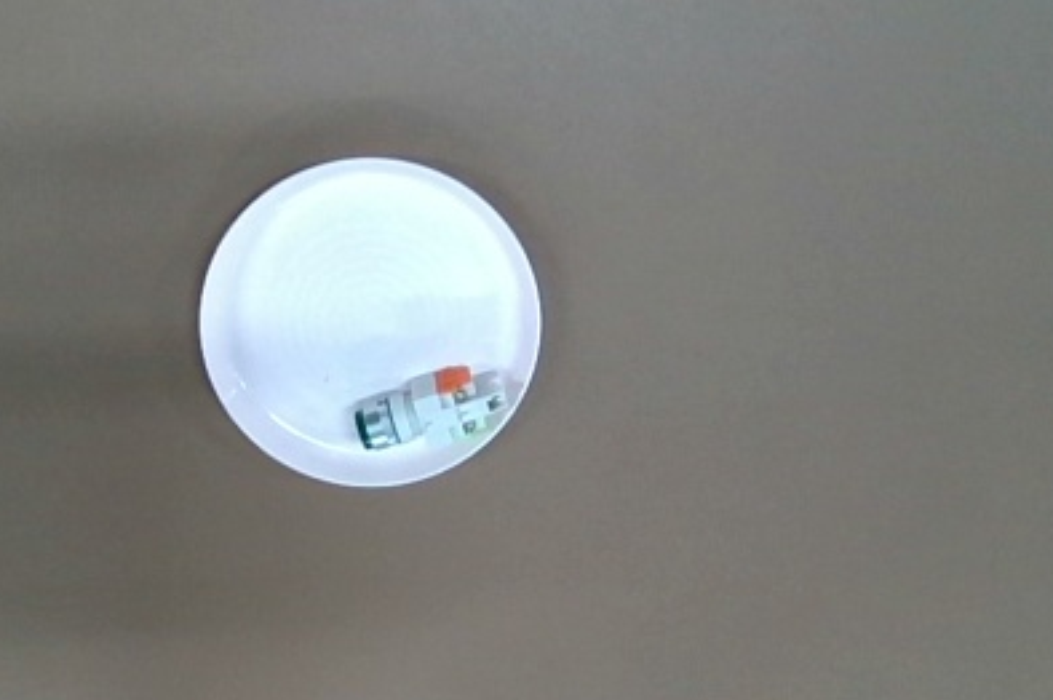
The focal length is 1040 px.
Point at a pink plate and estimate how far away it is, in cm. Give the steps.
Location: (330, 319)
Edge pixels: (199, 323), (541, 323)
Size in the image = 541 - 199 = 342 px
Actual size ≈ 18.7 cm
Depth = focal length · actual size / size in the image = 1040 · 18.7 / 342 = 56.9 cm
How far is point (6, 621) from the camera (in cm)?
63.3
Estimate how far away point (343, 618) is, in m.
0.640
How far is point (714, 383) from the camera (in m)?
0.599
